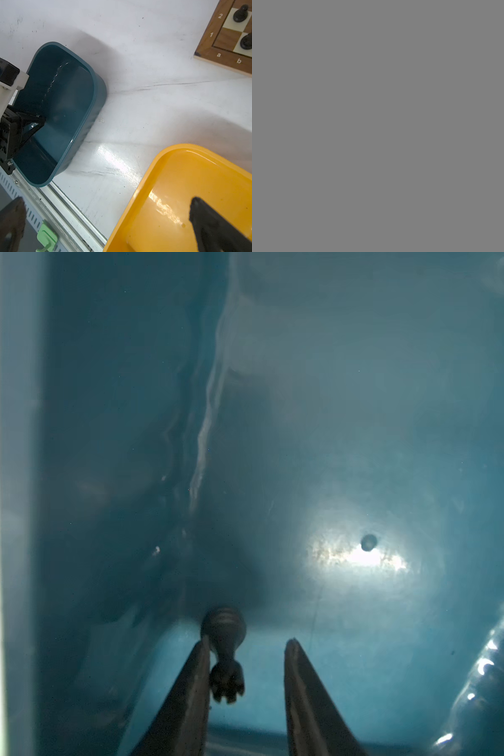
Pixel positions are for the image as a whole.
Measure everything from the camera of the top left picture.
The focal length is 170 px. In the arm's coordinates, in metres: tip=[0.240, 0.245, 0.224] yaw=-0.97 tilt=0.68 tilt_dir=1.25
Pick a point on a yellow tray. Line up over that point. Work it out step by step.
Yellow tray: pixel (210, 177)
Where the gripper would land: (159, 149)
Gap right in the picture: about 0.073 m
Gap up in the picture: about -0.033 m
Picture right, in the arm's axes = (cos(yaw), sin(yaw)) = (cos(-0.97), sin(-0.97)) = (0.565, -0.825)
Picture up, in the arm's axes = (-sin(yaw), cos(yaw)) = (0.825, 0.565)
Move = gap right * picture right + gap up * picture up = 0.073 * (0.565, -0.825) + (-0.033) * (0.825, 0.565) = (0.014, -0.079) m
Goal = tip + move = (0.240, 0.245) + (0.014, -0.079) = (0.254, 0.166) m
Distance to move = sqrt(0.014^2 + (-0.079)^2) = 0.080 m
Lined up to begin with (within 0.02 m)? 0.080 >= 0.02, so no
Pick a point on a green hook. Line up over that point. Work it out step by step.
Green hook: pixel (46, 239)
Where the gripper would land: (159, 149)
Gap right in the picture: about -0.244 m
Gap up in the picture: about -0.202 m
Picture right, in the arm's axes = (cos(yaw), sin(yaw)) = (cos(-0.97), sin(-0.97)) = (0.565, -0.825)
Picture up, in the arm's axes = (-sin(yaw), cos(yaw)) = (0.825, 0.565)
Move = gap right * picture right + gap up * picture up = -0.244 * (0.565, -0.825) + (-0.202) * (0.825, 0.565) = (-0.305, 0.087) m
Goal = tip + move = (0.240, 0.245) + (-0.305, 0.087) = (-0.065, 0.332) m
Distance to move = sqrt((-0.305)^2 + 0.087^2) = 0.317 m
Lined up to begin with (within 0.02 m)? 0.317 >= 0.02, so no
